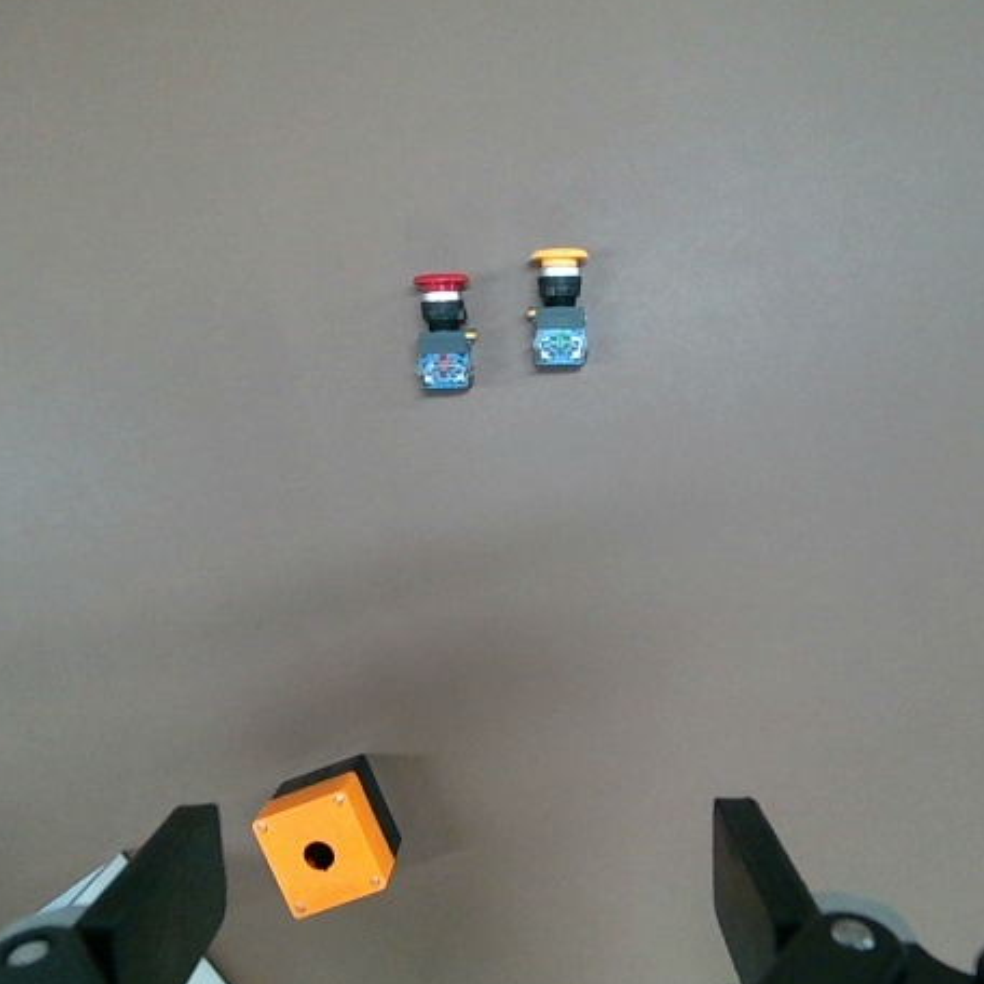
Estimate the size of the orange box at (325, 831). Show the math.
Actual span ~ 9.4 cm
Edge pixels: (302, 777), (355, 899)
Span in pixels = sqrt((355 - 302)**2 + (899 - 777)**2) = 133 px
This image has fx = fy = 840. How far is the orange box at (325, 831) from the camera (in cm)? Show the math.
Distance = focal length * actual span / span in pixels = 840 * 9.4 / 133 = 59.4 cm
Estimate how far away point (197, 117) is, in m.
0.57
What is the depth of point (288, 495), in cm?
60.6
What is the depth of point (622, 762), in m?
0.62
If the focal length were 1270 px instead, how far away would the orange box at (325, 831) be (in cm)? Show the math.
Distance = focal length * actual span / span in pixels = 1270 * 9.4 / 133 = 89.8 cm
